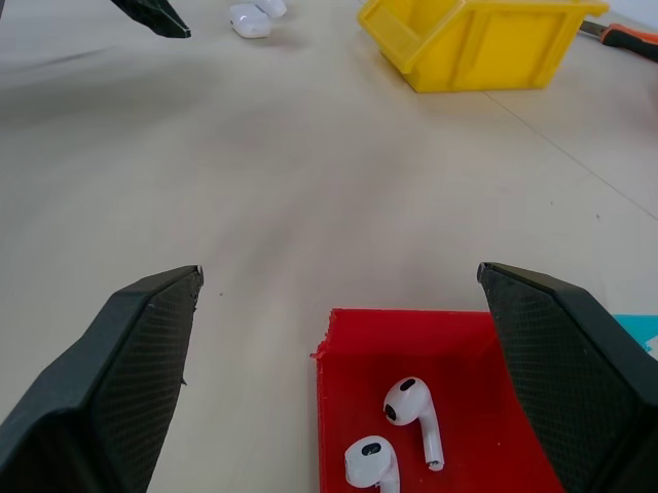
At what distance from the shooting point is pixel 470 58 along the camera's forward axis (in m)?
0.349

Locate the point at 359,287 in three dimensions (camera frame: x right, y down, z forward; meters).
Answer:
(0.020, 0.023, 0.219)

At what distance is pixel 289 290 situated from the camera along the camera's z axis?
21.4 centimetres

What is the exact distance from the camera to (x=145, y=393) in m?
0.068

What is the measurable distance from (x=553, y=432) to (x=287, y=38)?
458mm

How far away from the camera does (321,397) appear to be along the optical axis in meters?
0.167

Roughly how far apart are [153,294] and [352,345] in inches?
4.54

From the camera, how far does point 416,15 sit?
415mm

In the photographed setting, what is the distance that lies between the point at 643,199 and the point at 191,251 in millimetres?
327

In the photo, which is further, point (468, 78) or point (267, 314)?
point (468, 78)

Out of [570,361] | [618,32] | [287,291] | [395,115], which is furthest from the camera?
[618,32]

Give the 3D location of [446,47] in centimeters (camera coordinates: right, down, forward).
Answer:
(10.5, -16.5, 33.5)

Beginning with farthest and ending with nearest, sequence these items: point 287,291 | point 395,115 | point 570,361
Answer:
point 395,115
point 287,291
point 570,361

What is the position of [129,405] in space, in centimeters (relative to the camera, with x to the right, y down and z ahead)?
(-3.0, 2.5, 6.3)

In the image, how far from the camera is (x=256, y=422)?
0.168 m

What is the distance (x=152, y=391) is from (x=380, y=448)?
4.17 inches

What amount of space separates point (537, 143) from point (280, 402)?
31.3 cm

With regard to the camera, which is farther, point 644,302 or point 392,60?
point 392,60

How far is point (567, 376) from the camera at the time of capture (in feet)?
0.222

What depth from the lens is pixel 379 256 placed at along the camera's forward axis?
9.26 inches

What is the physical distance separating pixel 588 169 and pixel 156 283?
361mm

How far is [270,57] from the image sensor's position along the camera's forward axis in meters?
0.404

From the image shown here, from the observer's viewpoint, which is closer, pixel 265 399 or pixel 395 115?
pixel 265 399
